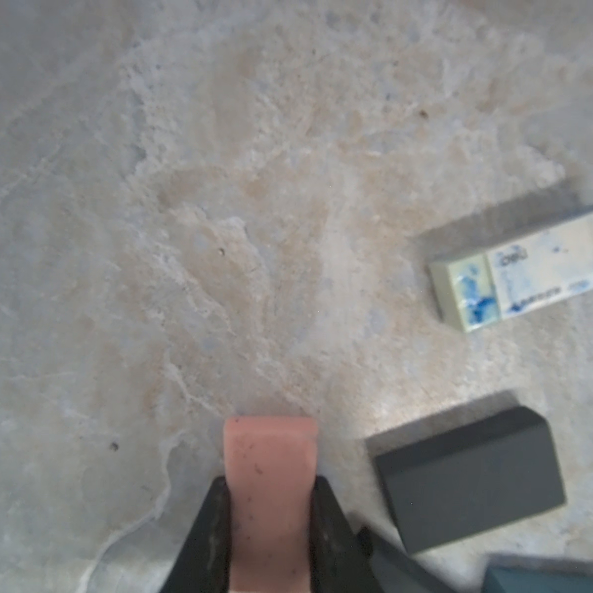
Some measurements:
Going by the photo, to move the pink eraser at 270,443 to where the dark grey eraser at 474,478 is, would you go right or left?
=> Right
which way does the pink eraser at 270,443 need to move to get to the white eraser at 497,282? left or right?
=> Right
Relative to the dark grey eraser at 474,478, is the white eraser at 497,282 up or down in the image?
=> Up
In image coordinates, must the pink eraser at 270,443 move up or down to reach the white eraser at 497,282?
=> Up
